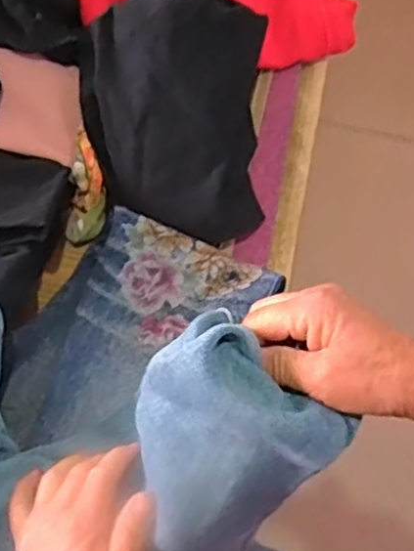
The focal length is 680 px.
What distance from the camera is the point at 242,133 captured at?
2.098ft

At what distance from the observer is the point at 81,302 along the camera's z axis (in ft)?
1.946

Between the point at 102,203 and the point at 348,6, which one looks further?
the point at 348,6

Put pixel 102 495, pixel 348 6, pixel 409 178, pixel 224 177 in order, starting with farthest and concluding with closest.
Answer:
pixel 409 178, pixel 348 6, pixel 224 177, pixel 102 495

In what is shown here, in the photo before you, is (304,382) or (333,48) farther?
(333,48)

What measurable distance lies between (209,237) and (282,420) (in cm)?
28.8

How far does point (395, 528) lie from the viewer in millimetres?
1282

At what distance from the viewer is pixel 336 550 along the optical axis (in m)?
1.312

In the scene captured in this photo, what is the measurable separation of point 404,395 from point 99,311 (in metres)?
0.311

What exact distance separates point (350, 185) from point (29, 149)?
1051mm

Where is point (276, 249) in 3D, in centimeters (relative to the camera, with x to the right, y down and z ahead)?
(6.8, -2.6, 67.5)

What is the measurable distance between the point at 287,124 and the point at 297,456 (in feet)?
1.425

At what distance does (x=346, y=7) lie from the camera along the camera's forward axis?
751 mm

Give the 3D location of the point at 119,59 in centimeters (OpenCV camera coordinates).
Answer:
(-8.0, -19.9, 60.8)

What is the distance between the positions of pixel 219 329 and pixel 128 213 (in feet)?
0.893

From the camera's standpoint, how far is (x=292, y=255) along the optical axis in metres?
0.673

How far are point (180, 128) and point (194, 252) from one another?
4.44 inches

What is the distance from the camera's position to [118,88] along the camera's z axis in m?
0.607

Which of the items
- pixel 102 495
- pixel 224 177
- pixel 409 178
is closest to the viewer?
pixel 102 495

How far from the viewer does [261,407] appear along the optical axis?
357 millimetres

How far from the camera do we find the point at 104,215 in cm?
63.0

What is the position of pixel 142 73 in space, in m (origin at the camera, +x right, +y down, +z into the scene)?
(-0.058, -0.183, 0.601)
